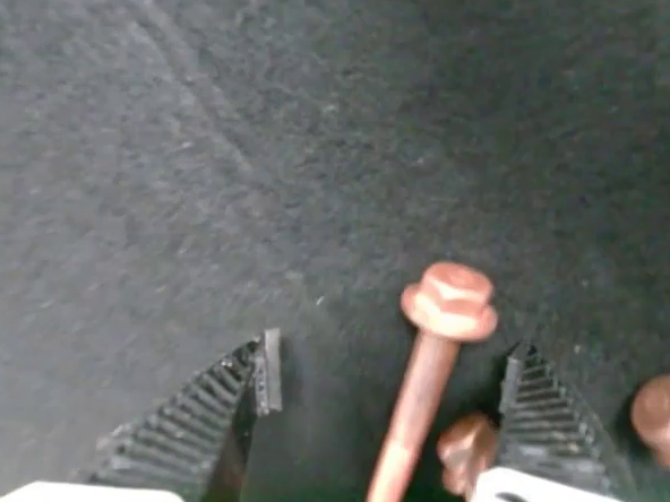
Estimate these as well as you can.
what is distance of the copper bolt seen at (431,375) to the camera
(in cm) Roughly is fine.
Roughly 12 cm.
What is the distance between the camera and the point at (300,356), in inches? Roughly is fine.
5 in, roughly.
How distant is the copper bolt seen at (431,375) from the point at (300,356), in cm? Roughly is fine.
Roughly 3 cm.
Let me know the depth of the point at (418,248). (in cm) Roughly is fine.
11 cm, roughly.
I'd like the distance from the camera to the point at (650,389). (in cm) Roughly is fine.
Its depth is about 12 cm.
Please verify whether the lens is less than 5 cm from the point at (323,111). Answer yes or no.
no
